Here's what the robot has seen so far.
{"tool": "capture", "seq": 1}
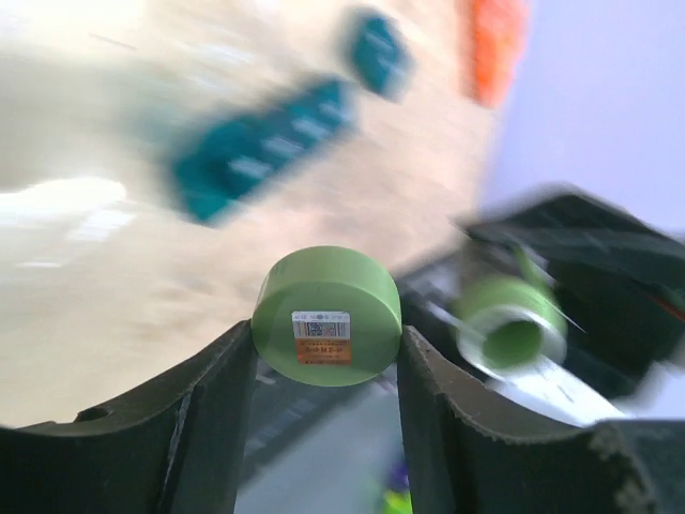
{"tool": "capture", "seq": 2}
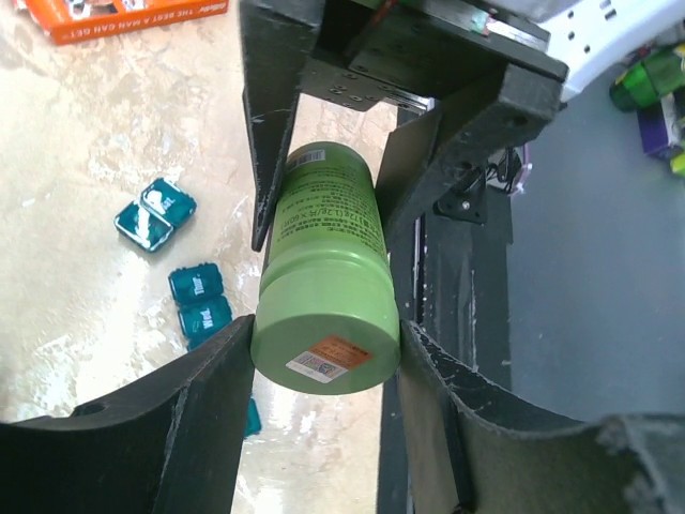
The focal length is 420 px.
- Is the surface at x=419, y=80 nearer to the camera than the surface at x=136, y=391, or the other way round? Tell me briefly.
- The surface at x=136, y=391, by the look of it.
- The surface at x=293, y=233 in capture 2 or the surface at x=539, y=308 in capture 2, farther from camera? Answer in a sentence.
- The surface at x=539, y=308 in capture 2 is farther.
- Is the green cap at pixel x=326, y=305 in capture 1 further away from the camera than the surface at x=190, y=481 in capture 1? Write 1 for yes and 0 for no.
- 1
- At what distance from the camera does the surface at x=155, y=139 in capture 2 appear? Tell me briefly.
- Depth: 382 millimetres.
